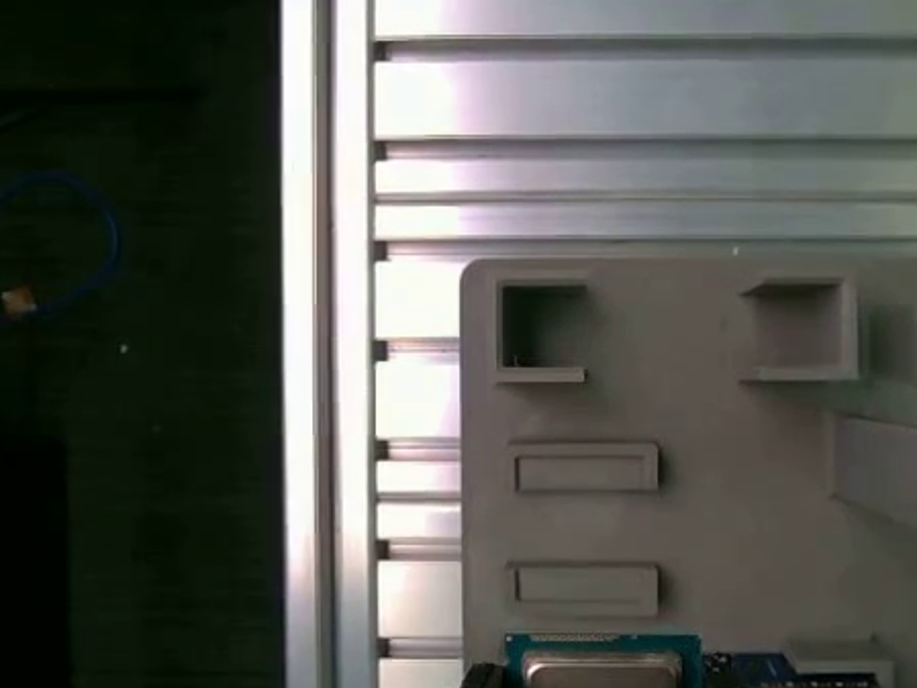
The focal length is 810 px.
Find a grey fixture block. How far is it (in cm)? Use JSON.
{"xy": [544, 588], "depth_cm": 30.8}
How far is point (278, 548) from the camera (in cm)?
117.4
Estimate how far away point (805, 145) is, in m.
0.320
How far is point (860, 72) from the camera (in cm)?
31.9
